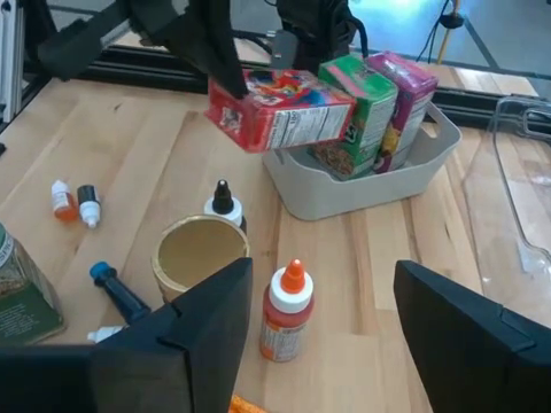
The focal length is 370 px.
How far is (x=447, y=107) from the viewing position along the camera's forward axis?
549mm

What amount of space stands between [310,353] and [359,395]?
0.049 meters

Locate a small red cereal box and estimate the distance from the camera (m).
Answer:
(281, 109), 0.289 m

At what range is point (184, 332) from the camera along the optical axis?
0.211 feet

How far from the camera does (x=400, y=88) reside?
1.180ft

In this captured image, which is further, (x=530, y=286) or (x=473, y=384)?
(x=530, y=286)

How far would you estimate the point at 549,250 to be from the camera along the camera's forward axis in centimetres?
39.5

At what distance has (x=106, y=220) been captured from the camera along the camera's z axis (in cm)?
37.6

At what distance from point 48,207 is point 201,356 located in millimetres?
382

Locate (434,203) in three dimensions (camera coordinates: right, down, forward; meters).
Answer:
(0.187, -0.003, 0.427)

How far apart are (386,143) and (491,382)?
0.357m

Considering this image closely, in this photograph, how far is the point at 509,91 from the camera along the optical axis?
613mm

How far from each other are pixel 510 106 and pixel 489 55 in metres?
2.599

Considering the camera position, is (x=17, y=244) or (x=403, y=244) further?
(x=403, y=244)

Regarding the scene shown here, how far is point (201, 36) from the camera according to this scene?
25.1 cm

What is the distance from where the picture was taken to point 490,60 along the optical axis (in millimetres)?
2585

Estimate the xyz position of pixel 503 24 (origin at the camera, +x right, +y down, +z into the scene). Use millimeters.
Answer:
(1955, -1560, 3064)
